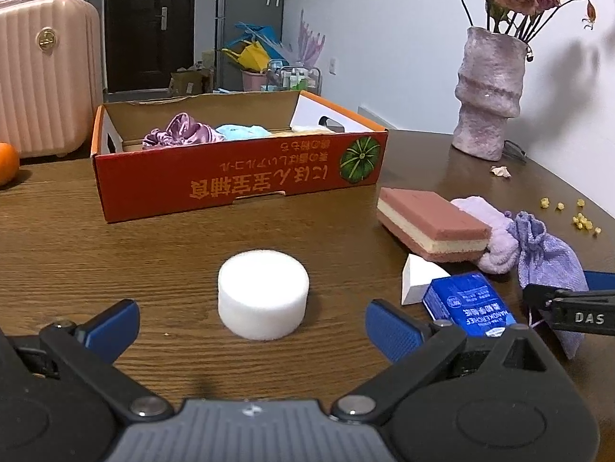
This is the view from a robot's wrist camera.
Input: Any red cardboard box in view? True or false?
Output: True
Input: How wide is the white foam cylinder, so I know how far to open the claw? Reply in plain English.
Output: It's about 56 mm across.
